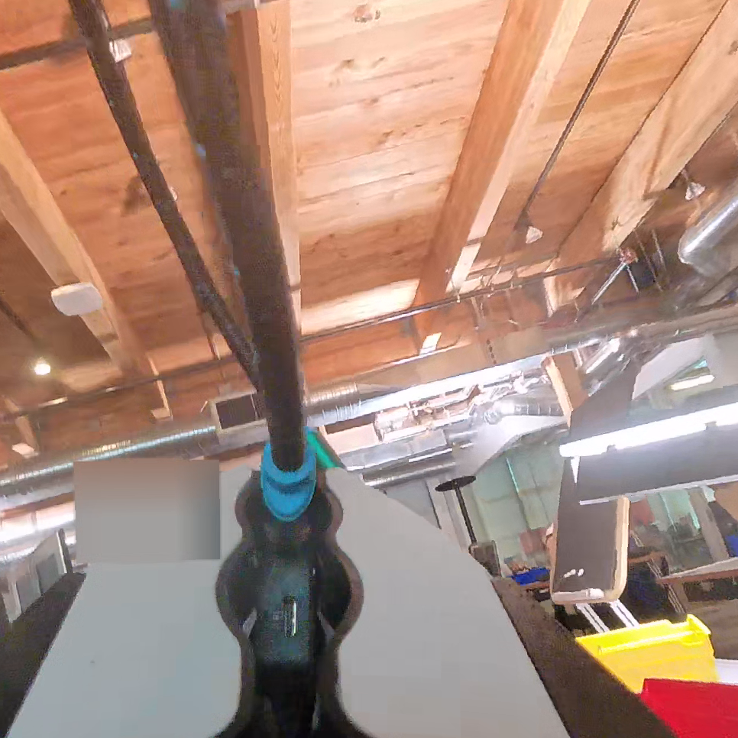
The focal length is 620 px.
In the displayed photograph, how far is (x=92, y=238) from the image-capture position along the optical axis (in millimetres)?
3750

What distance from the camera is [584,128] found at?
4.548 metres

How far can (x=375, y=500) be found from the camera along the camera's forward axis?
4.42 inches

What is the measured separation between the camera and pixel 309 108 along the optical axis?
354.0 centimetres

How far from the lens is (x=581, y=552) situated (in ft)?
4.223

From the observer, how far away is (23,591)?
2.545ft
